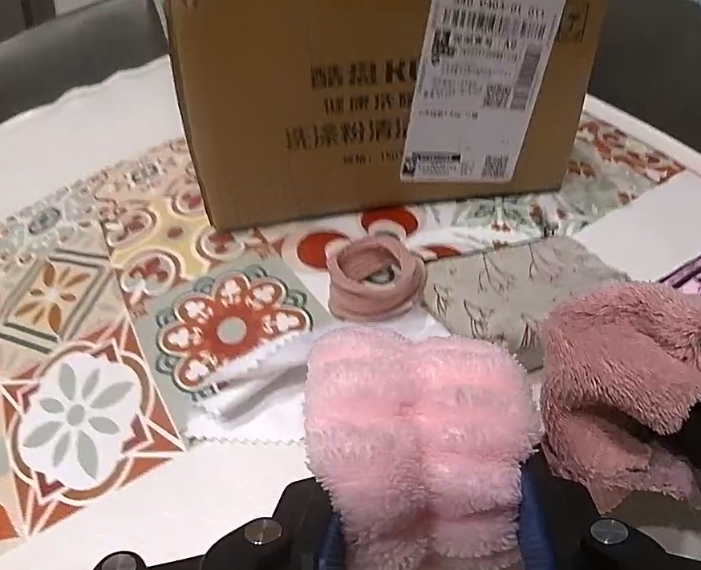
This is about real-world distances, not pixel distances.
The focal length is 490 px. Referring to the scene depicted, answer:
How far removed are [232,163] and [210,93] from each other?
4.3 cm

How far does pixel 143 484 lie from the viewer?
0.588ft

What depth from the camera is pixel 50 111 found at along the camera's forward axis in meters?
0.512

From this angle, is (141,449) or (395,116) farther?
(395,116)

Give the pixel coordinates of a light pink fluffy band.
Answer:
(417, 428)

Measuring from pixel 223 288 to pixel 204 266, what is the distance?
2.4cm

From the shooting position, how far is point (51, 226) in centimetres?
32.0

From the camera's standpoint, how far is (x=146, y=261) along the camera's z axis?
279 millimetres

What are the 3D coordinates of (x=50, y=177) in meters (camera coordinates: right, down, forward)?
(-0.275, -0.099, 0.379)

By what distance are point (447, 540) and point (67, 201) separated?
0.372 meters

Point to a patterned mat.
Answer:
(0, 348)

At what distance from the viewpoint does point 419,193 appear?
11.55 inches

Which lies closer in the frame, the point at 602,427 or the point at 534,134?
the point at 602,427

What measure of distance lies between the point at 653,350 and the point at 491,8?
7.35 inches

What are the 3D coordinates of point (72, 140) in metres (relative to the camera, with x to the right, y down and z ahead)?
(-0.287, -0.146, 0.430)

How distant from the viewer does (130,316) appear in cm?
24.8

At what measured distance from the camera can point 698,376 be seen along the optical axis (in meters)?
0.109

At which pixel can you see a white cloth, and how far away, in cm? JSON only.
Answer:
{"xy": [257, 404], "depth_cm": 20.5}

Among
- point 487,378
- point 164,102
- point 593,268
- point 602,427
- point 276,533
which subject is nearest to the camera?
point 276,533

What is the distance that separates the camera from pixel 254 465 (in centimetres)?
18.5
